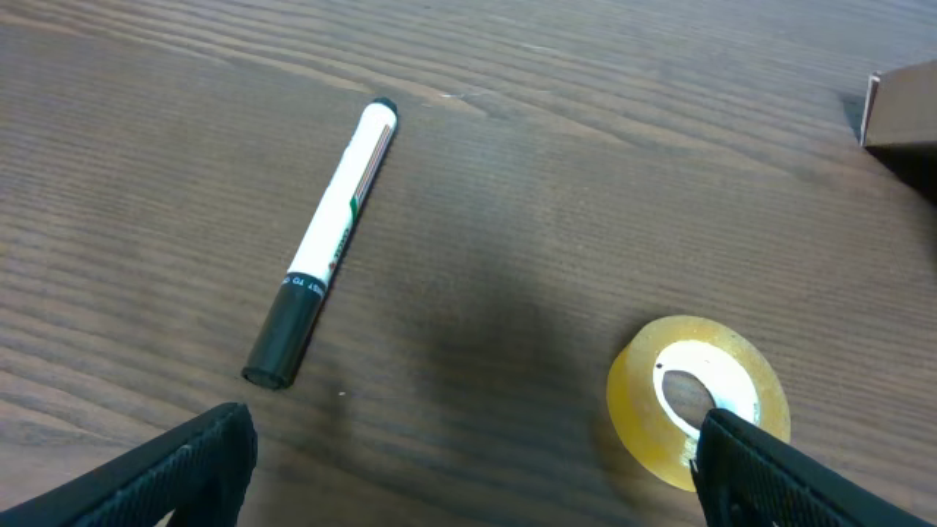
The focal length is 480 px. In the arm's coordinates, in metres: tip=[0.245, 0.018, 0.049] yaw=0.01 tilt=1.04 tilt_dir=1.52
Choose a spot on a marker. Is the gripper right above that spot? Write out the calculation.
Marker: pixel (274, 359)
Going straight down, the gripper lands at: (446, 484)
Gap right in the picture ≈ -0.059 m
Gap up in the picture ≈ 0.036 m
Picture right, in the arm's axes = (cos(yaw), sin(yaw)) = (cos(0.01), sin(0.01)) = (1.000, 0.010)
Picture up, in the arm's axes = (-sin(yaw), cos(yaw)) = (-0.010, 1.000)
Move = gap right × picture right + gap up × picture up = -0.059 × (1.000, 0.010) + 0.036 × (-0.010, 1.000) = (-0.059, 0.035) m
New position = tip + move = (0.245, 0.018) + (-0.059, 0.035) = (0.186, 0.053) m
Length of the move = √((-0.059)² + 0.035²) = 0.069 m
Lined up (within 0.02 m)? 0.069 ≥ 0.02, so no
